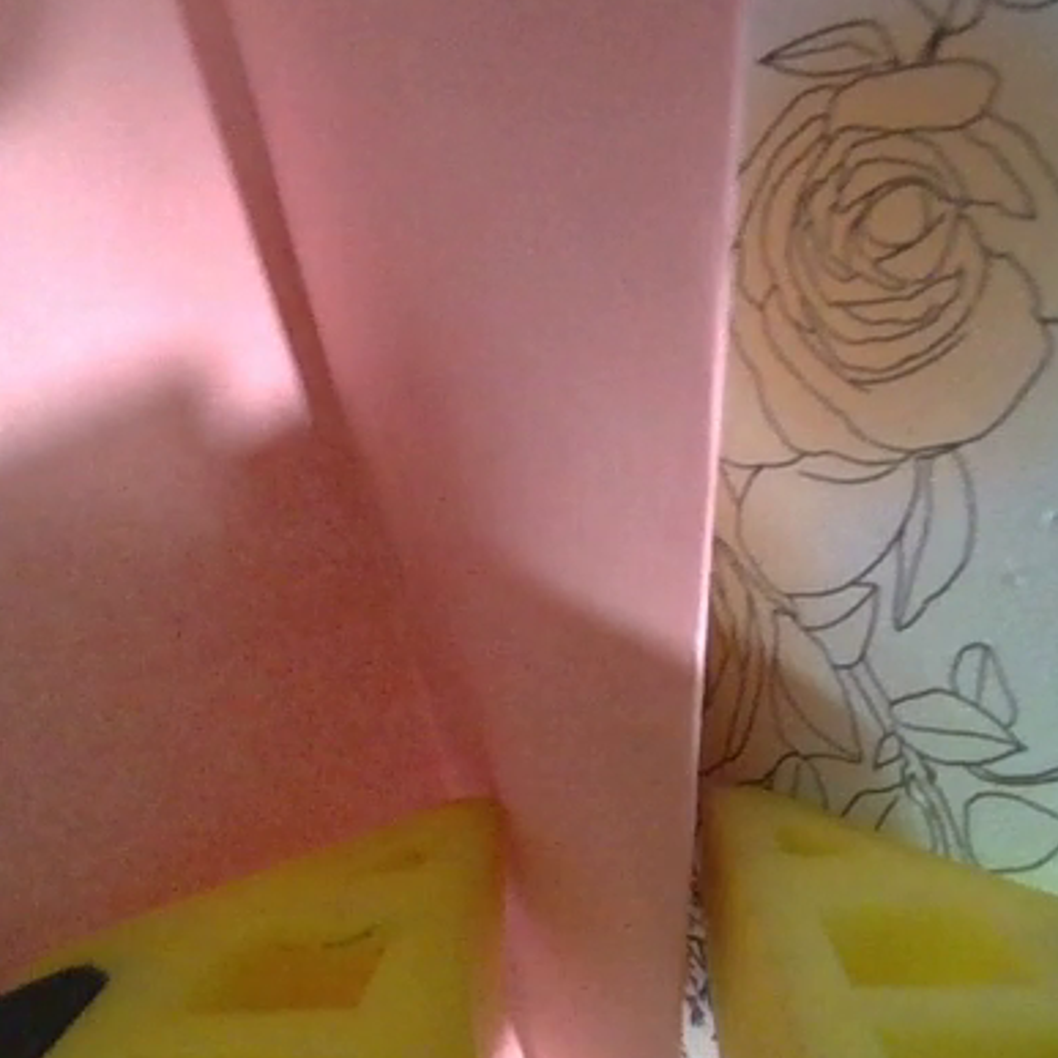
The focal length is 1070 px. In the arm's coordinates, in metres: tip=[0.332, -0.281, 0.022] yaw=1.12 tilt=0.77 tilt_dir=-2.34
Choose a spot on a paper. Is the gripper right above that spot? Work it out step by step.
Paper: at (526, 345)
Going straight down, the gripper lands at: (606, 845)
Offset right in the image ≈ 0.000 m
Offset up in the image ≈ 0.046 m
Image right, in the arm's axes = (cos(yaw), sin(yaw)) = (cos(1.12), sin(1.12)) = (0.436, 0.900)
Image up, in the arm's axes = (-sin(yaw), cos(yaw)) = (-0.900, 0.436)
Move = offset right × image right + offset up × image up = 0.000 × (0.436, 0.900) + 0.046 × (-0.900, 0.436) = (-0.041, 0.020) m
Target = tip + move = (0.332, -0.281) + (-0.041, 0.020) = (0.291, -0.261) m
Length of the move = √((-0.041)² + 0.020²) = 0.046 m
Lined up (within 0.02 m)? 0.046 ≥ 0.02, so no
